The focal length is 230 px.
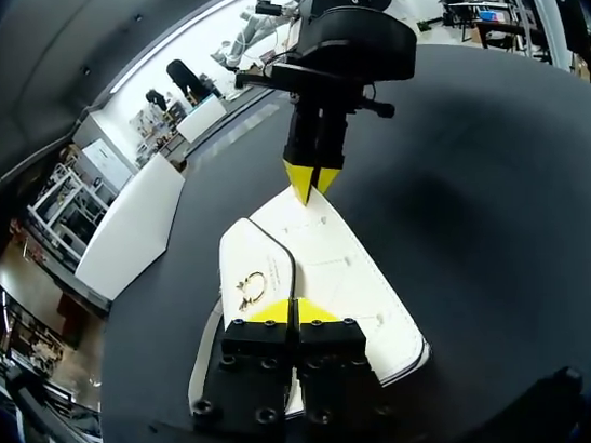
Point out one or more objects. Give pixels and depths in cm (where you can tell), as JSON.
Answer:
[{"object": "bag", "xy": [352, 277], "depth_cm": 13.9}, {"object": "small gold ring", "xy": [253, 285]}]

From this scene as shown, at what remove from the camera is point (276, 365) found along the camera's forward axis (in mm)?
69

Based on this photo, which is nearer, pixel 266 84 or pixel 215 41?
pixel 266 84

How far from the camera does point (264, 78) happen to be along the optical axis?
0.148 metres

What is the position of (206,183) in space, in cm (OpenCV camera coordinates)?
(-24.6, -10.7, 59.7)

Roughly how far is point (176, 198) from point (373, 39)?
69.4cm

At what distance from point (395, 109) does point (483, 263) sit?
31.9cm

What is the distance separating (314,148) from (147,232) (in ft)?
1.419

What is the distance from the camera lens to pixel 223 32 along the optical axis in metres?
3.666

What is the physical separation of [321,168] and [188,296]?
0.896 feet

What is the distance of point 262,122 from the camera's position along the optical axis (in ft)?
2.346

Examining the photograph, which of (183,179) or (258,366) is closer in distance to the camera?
(258,366)

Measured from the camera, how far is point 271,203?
0.809ft

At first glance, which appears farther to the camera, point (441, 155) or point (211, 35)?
point (211, 35)

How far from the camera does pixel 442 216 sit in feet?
0.623

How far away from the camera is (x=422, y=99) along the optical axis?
33.1 cm

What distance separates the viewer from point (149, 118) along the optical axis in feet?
14.447

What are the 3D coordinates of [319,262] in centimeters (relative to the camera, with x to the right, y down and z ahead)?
(1.7, 2.9, 16.2)
